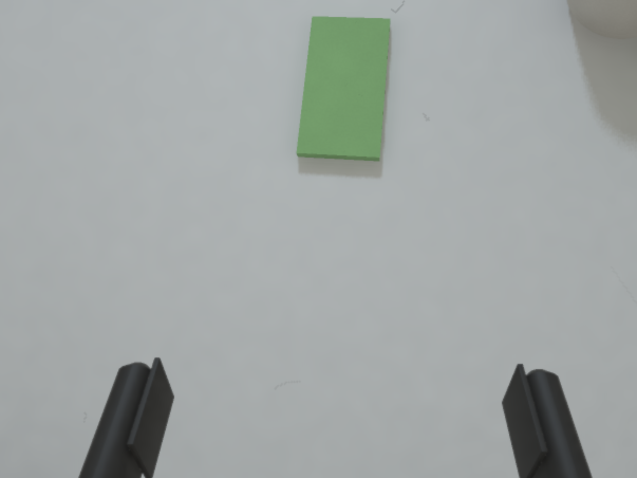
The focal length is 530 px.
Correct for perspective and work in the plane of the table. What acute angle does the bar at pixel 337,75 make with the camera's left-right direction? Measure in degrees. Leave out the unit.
84
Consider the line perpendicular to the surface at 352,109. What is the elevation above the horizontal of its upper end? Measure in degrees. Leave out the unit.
90
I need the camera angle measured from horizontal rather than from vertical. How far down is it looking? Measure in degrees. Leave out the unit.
74
